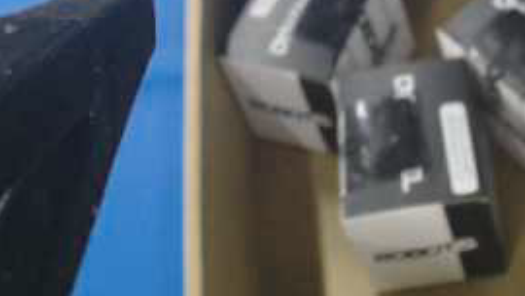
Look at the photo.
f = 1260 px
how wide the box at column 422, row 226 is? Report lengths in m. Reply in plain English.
The box at column 422, row 226 measures 0.05 meters across.

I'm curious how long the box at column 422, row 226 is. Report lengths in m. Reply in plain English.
The longest side of the box at column 422, row 226 is approximately 0.08 meters.

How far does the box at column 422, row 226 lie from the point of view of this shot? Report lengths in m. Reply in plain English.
In this image, the depth of the box at column 422, row 226 is roughly 0.41 meters.

